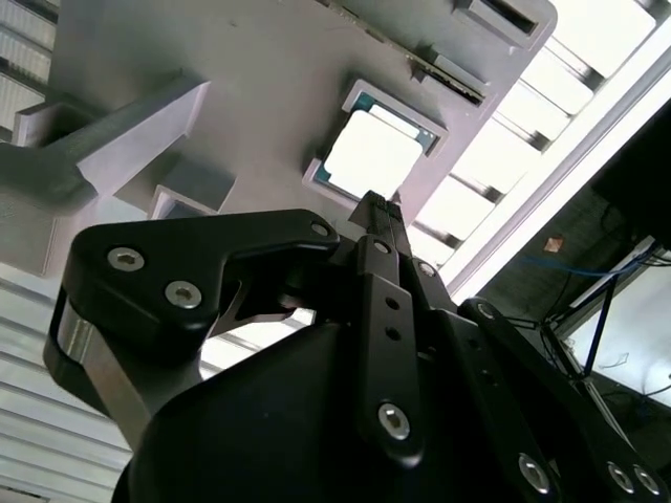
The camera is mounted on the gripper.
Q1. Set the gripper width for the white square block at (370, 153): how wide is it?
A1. about 4.3 cm

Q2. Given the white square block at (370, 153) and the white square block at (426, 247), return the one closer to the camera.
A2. the white square block at (370, 153)

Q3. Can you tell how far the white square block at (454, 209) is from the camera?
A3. about 26.3 cm

